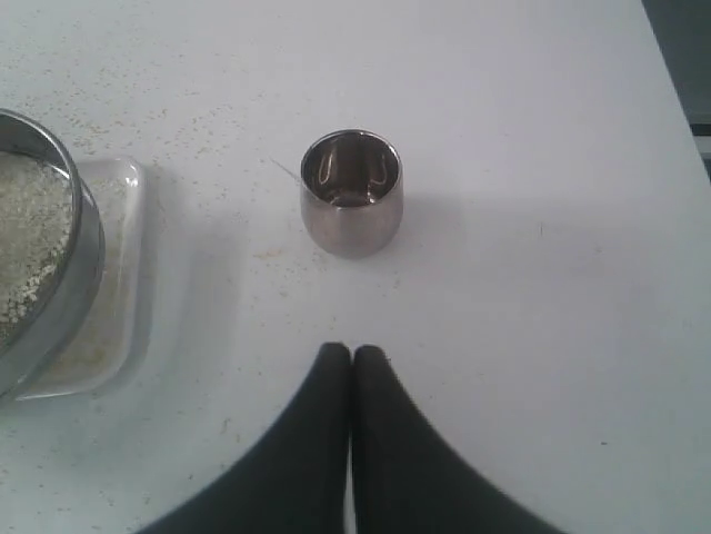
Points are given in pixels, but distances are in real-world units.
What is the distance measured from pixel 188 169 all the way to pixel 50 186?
0.106 metres

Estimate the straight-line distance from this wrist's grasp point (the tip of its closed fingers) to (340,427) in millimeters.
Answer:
34

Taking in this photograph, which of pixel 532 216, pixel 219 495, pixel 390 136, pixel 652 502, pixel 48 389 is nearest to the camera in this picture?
pixel 219 495

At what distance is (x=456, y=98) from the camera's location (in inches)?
19.62

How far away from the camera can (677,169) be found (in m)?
0.449

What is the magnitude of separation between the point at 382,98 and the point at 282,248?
17.7cm

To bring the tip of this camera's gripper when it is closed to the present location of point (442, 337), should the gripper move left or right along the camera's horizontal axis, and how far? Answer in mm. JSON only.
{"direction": "right", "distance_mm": 62}

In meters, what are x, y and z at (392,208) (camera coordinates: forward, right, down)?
(0.368, 0.026, -0.024)

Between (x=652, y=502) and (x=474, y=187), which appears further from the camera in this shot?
(x=474, y=187)

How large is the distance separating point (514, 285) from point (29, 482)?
0.345m

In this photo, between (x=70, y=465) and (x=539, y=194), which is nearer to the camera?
(x=70, y=465)

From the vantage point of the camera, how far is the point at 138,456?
1.143ft

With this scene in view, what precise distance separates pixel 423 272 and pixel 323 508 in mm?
351

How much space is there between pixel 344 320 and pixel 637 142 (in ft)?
0.954

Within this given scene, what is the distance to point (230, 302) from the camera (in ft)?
1.317

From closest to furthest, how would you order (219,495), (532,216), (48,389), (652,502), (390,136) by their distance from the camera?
1. (219,495)
2. (652,502)
3. (48,389)
4. (532,216)
5. (390,136)

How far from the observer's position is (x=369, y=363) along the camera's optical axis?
4.23 inches

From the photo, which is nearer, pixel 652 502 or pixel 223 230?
pixel 652 502

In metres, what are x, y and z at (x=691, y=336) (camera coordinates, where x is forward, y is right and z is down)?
(0.376, 0.229, 0.062)

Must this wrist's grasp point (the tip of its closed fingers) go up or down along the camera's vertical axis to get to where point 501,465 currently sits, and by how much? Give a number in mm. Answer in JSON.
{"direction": "down", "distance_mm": 104}

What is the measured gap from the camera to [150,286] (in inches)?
16.16

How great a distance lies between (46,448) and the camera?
35.3 centimetres

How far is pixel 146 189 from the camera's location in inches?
17.93

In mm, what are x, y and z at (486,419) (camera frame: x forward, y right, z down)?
(352, 84, 112)

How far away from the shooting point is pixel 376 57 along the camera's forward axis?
20.89 inches

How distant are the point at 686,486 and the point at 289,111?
405 millimetres

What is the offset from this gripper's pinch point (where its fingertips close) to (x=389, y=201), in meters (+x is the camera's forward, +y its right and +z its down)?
(0.236, 0.024, -0.060)
